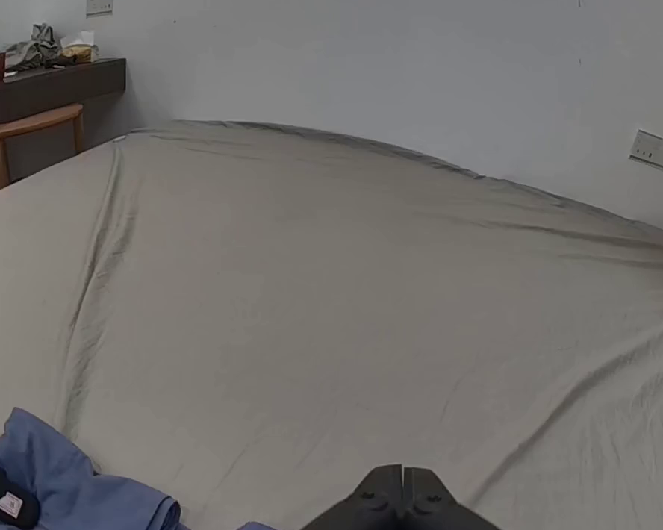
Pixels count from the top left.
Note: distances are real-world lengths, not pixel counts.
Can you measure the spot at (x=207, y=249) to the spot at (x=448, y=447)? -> 20.1 in
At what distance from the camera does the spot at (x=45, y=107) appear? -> 49.1 in
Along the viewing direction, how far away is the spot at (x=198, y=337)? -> 20.9 in
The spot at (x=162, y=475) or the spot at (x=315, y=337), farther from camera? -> the spot at (x=315, y=337)
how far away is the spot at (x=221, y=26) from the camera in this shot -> 53.9 in
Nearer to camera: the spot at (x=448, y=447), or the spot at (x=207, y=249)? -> the spot at (x=448, y=447)
